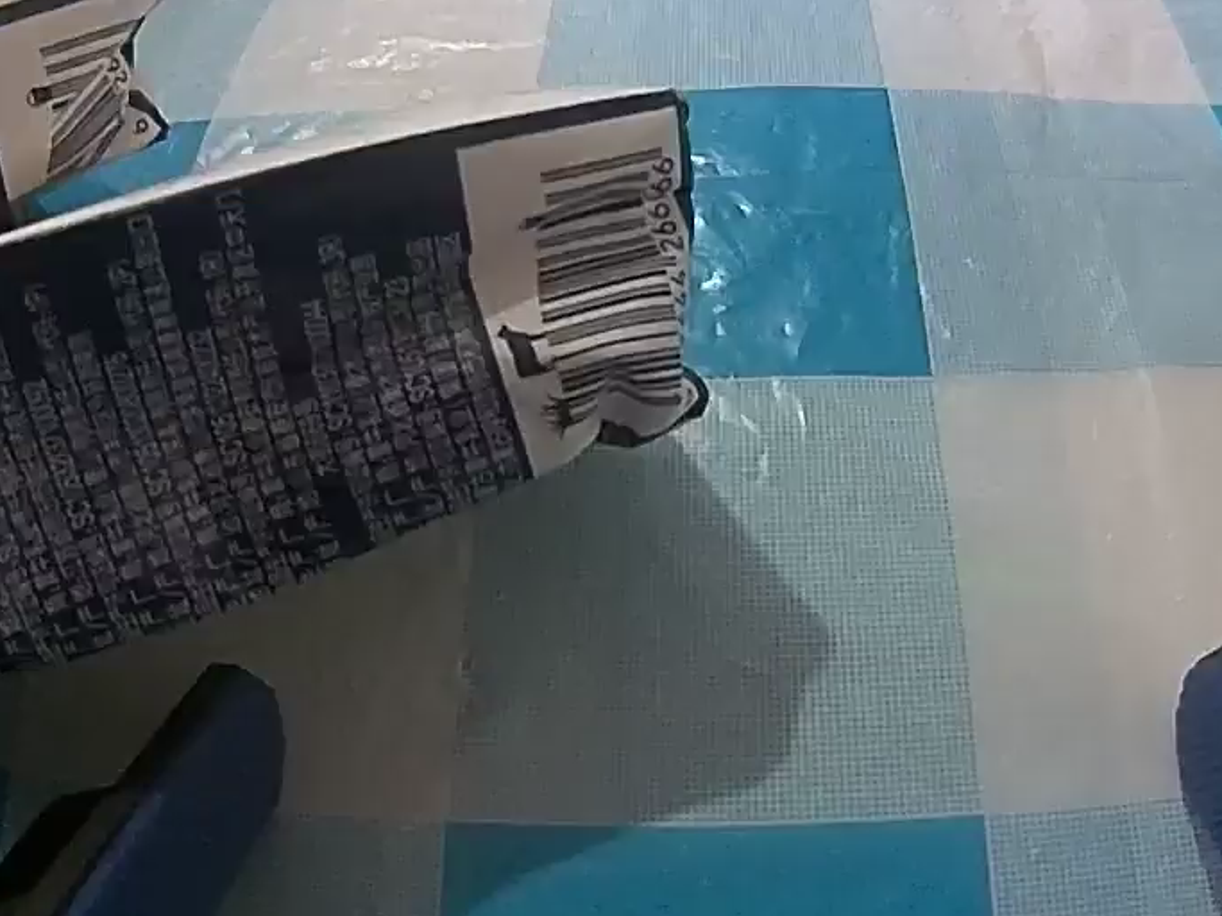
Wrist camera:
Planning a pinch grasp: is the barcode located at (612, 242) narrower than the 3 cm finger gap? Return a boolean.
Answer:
true
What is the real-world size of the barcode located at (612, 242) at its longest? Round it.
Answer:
2 cm
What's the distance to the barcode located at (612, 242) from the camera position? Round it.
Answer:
10 cm
